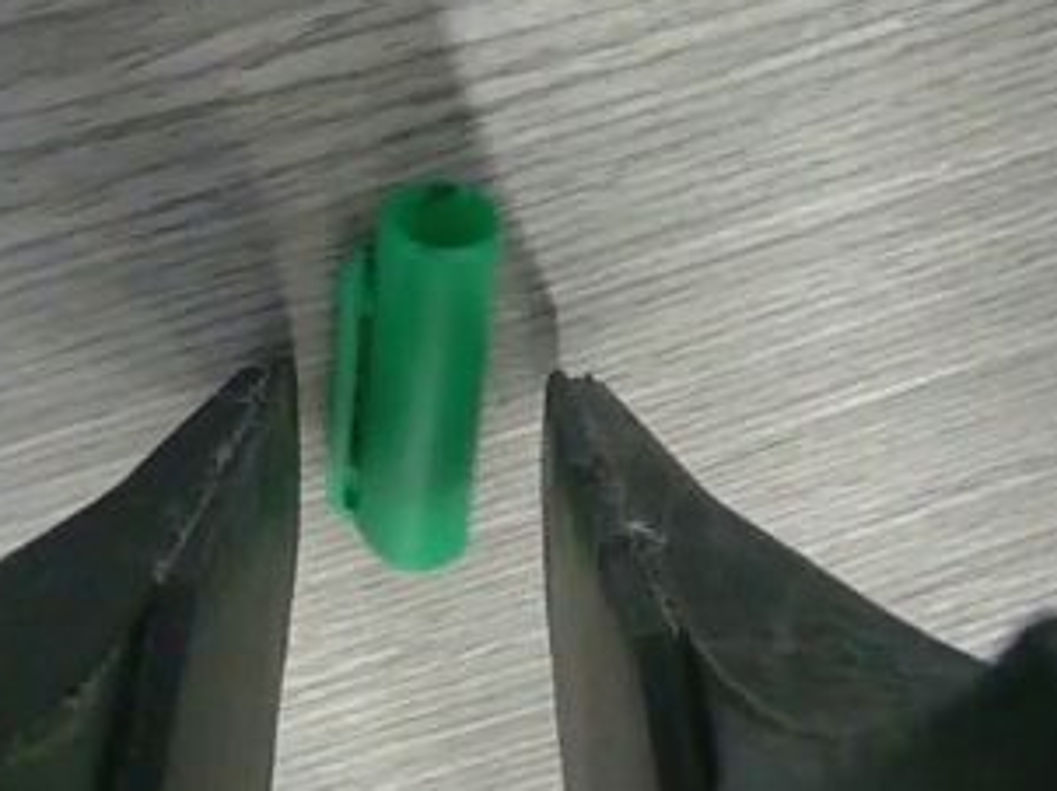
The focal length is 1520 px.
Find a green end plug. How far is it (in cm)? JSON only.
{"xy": [411, 292], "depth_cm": 13.5}
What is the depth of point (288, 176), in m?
0.134
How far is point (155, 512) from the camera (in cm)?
10.1
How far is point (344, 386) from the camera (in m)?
0.148
